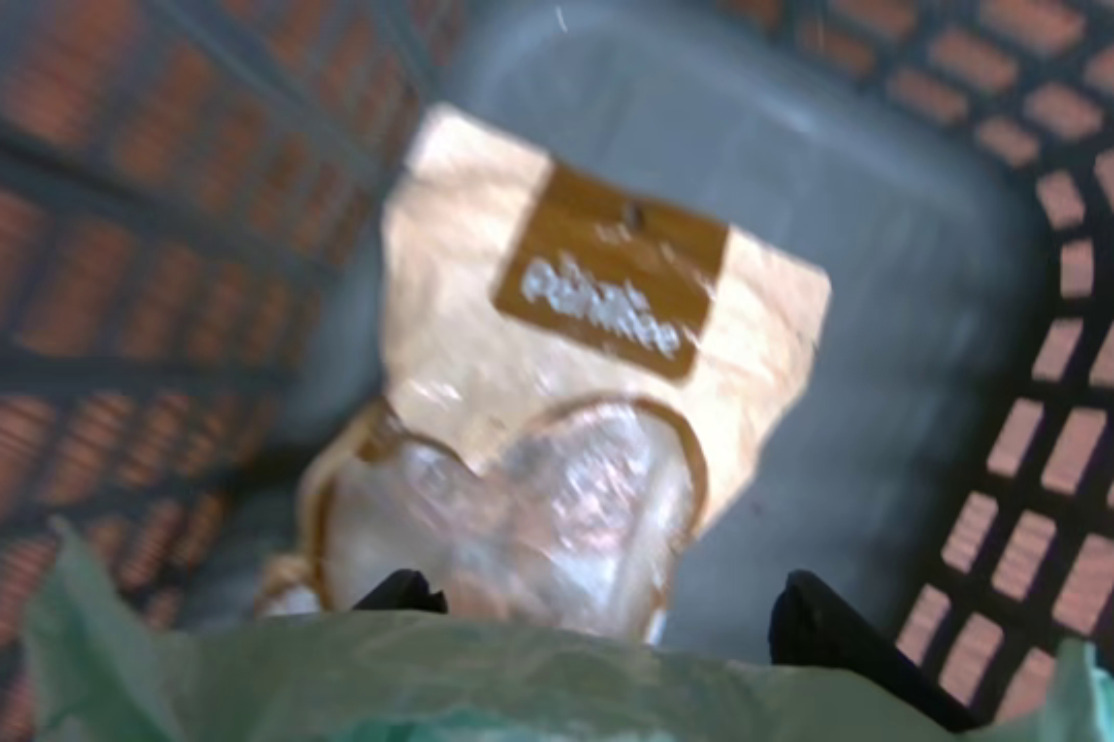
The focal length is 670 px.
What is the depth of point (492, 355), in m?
0.215
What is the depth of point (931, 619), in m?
0.225
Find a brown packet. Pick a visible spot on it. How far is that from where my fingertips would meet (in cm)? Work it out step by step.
Where the fingertips would meet: at (579, 609), depth: about 9.5 cm
Brown packet: at (605, 326), depth: about 22.0 cm
Forward = object depth - fingertip depth = 22.0 - 9.5 = 12.5 cm
Right of the fingertips: about 0.7 cm
Down from the fingertips: about -4.9 cm
Distance = sqrt(forward^2 + right^2 + down^2) = sqrt(12.5^2 + 0.7^2 + (-4.9)^2) = 13.4 cm
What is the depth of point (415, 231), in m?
0.213
